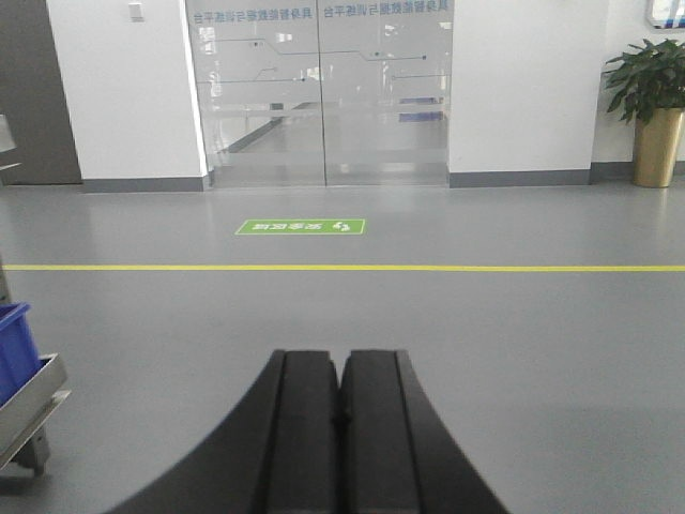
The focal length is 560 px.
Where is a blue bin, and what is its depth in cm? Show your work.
Position in the image: (19, 363)
Endpoints: (20, 303), (20, 388)
Size in pixels = 388 - 303 = 85 px
True size ≈ 16.5 cm
Depth = focal length × true size / size in pixels = 560 × 16.5 / 85 = 108.7 cm
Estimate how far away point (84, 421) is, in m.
1.59
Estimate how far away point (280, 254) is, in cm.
278.0
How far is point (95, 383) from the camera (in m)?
1.76
